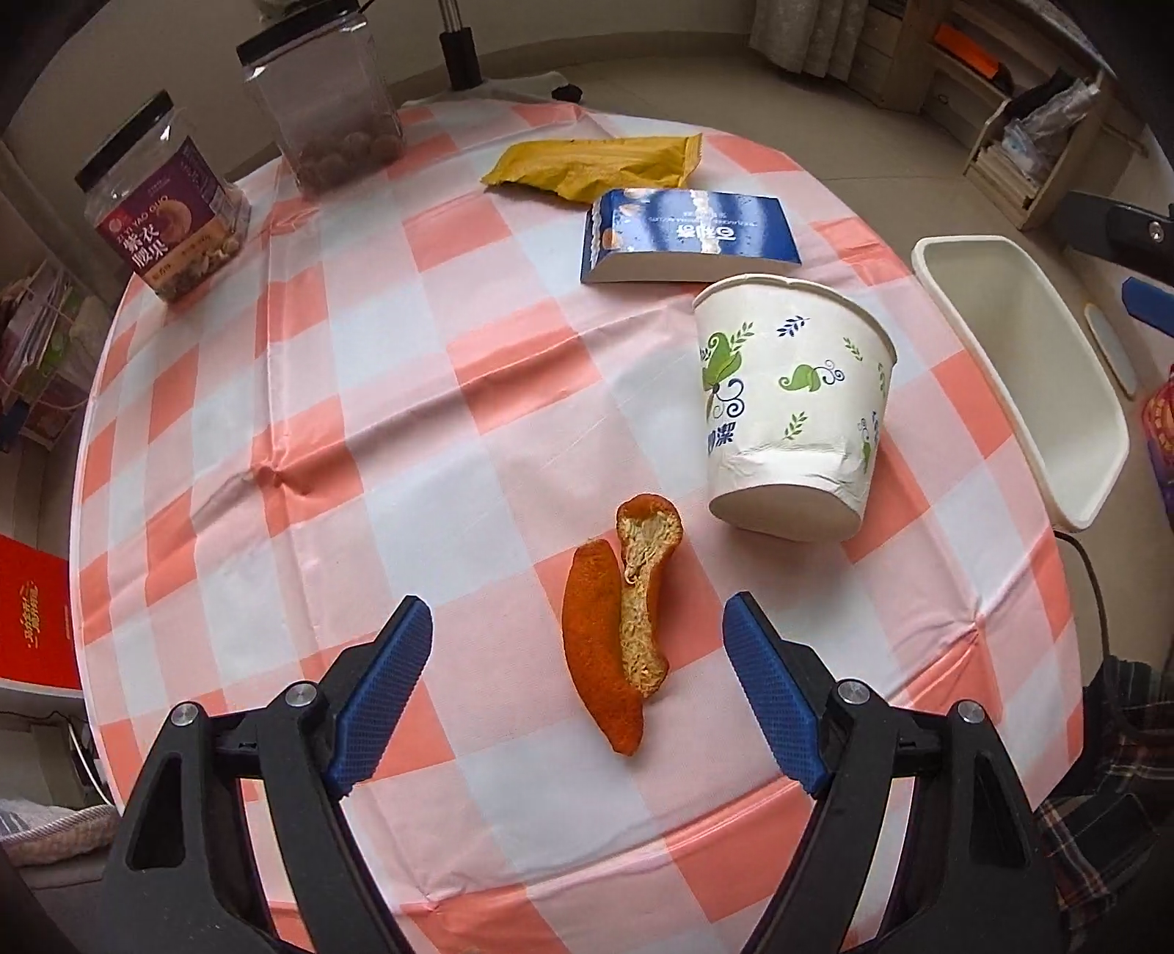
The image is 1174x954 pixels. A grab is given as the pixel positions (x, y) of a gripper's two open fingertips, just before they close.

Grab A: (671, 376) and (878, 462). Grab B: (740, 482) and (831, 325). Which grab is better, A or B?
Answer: A

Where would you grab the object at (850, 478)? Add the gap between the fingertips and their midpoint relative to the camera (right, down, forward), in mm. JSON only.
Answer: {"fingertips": [[675, 390], [886, 435]], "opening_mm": 88, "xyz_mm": [78, -27, 152]}

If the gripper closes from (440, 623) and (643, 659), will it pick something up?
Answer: No

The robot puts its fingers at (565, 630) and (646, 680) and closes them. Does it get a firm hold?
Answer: No

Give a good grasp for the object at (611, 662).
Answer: [[531, 611], [696, 629]]

